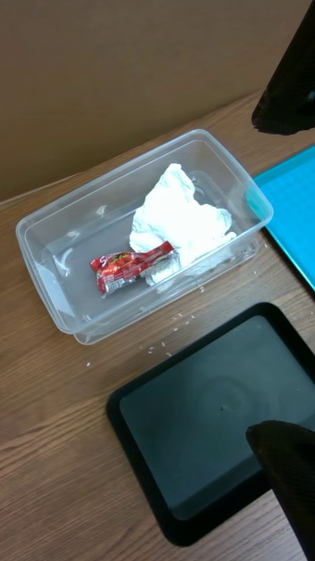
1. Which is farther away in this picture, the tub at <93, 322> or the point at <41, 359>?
The point at <41, 359> is the farther one.
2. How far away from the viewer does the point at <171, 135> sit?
The point at <171, 135> sits about 58.6 centimetres away.
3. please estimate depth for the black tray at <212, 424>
Maybe 40.7 centimetres.
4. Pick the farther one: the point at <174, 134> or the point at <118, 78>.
Looks like the point at <174, 134>.
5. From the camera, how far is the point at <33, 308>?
The camera is 48.9 centimetres from the point at <33, 308>.
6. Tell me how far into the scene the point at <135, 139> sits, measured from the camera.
About 57.4 centimetres from the camera.
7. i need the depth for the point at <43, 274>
About 41.6 centimetres.
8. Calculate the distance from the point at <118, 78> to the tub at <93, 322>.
Looks like 36.8 centimetres.
